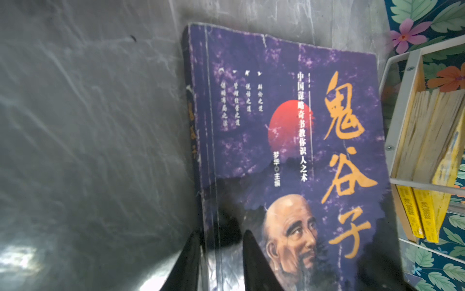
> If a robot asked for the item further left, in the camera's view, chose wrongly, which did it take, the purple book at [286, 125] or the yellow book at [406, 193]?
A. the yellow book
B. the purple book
A. the yellow book
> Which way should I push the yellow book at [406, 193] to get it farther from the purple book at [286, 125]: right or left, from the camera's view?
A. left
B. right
B. right
